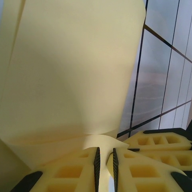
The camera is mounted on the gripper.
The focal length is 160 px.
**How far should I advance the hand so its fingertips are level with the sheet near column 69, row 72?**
1.2 cm.

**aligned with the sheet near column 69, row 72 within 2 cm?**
No.

